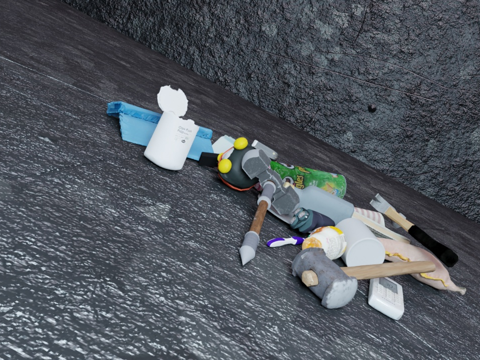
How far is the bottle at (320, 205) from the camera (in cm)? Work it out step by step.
Opposite edges: (294, 189), (352, 214)
Real size ≈ 13.8 cm
Size in the image = √((352 − 294)² + (214 − 189)²) = 63 px
Focal length ≈ 460 px
Distance = focal length × real size / size in the image = 460 × 13.8 / 63 = 100.8 cm
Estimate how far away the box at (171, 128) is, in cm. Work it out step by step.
Opposite edges: (181, 89), (163, 168)
Real size ≈ 16.0 cm
Size in the image = √((181 − 163)² + (168 − 89)²) = 81 px
Distance = focal length × real size / size in the image = 460 × 16.0 / 81 = 90.9 cm
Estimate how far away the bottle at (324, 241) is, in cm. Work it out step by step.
Opposite edges: (301, 244), (346, 244)
Real size ≈ 8.1 cm
Size in the image = 346 − 301 = 45 px
Distance = focal length × real size / size in the image = 460 × 8.1 / 45 = 82.8 cm
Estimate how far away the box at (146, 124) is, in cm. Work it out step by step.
Opposite edges: (107, 114), (212, 147)
Real size ≈ 25.1 cm
Size in the image = √((212 − 107)² + (147 − 114)²) = 110 px
Distance = focal length × real size / size in the image = 460 × 25.1 / 110 = 105.0 cm
